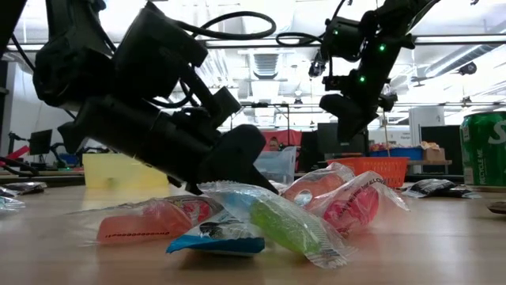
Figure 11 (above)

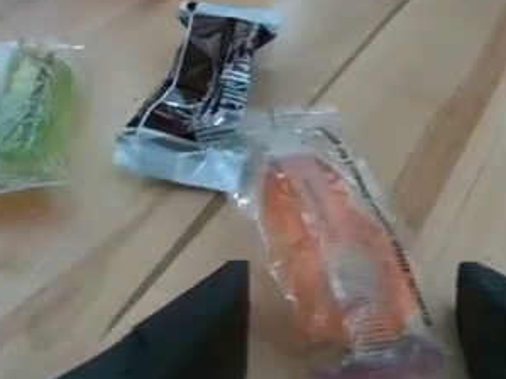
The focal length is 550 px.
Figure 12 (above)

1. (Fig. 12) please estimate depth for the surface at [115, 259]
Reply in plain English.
It's about 12 centimetres away.
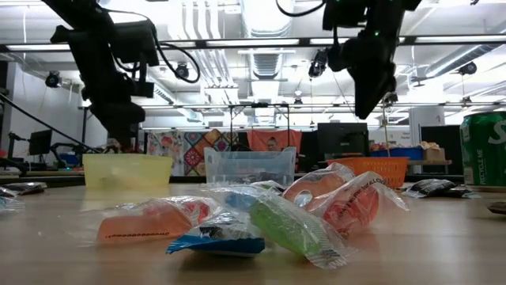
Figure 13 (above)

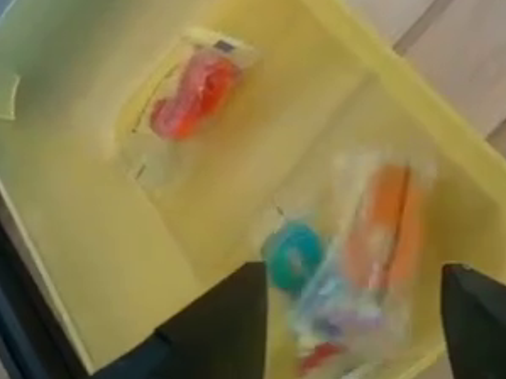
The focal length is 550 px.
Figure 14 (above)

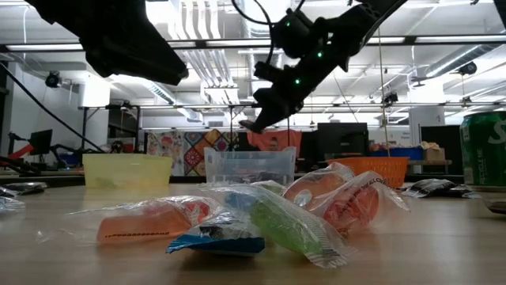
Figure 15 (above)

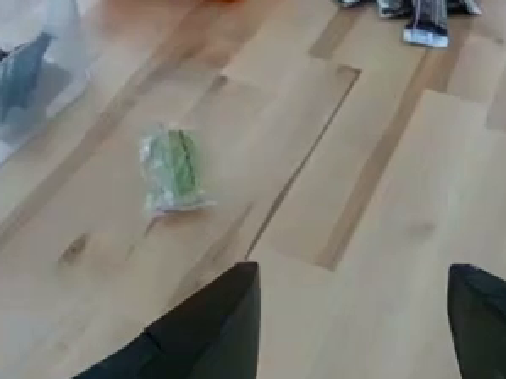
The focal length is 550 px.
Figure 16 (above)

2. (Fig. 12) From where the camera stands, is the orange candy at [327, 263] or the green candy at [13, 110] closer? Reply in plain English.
The orange candy sits closer.
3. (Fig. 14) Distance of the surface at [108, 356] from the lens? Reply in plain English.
17 centimetres, roughly.
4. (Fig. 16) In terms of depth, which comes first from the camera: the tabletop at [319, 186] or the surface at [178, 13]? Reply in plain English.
It's the tabletop at [319, 186].
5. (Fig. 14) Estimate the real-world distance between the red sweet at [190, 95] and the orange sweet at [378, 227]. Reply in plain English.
roughly 10 centimetres
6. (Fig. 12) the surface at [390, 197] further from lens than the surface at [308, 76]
no
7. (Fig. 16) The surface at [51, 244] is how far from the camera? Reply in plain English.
It's about 29 centimetres away.
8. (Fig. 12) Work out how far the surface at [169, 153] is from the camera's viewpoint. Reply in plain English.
Roughly 13 centimetres.
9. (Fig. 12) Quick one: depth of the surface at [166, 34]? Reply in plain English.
Roughly 19 centimetres.
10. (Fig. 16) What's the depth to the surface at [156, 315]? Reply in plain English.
The depth is 26 centimetres.
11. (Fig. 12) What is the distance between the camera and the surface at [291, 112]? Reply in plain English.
The surface at [291, 112] sits about 15 centimetres away.
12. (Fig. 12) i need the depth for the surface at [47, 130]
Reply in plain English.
The surface at [47, 130] sits about 15 centimetres away.
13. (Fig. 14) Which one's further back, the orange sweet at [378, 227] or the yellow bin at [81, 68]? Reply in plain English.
That's the yellow bin.
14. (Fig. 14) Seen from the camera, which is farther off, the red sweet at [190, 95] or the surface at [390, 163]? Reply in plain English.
The red sweet at [190, 95], by depth.
